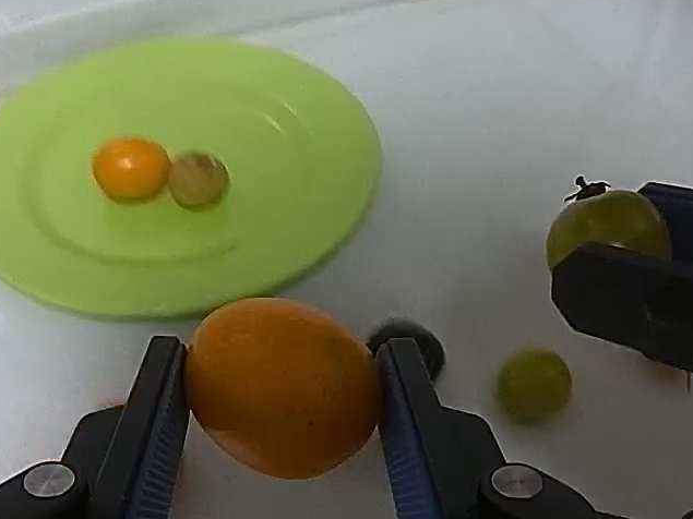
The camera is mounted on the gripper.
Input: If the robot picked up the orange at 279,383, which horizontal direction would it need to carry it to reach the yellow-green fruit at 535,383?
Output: right
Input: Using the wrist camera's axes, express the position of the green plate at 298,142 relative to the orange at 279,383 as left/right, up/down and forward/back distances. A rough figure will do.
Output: right 0.01 meters; up 0.05 meters; forward 0.25 meters
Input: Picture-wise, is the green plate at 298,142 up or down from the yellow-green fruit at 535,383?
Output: up
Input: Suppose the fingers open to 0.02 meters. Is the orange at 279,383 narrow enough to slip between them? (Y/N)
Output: N
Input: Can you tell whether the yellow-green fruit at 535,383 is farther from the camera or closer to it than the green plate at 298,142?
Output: closer
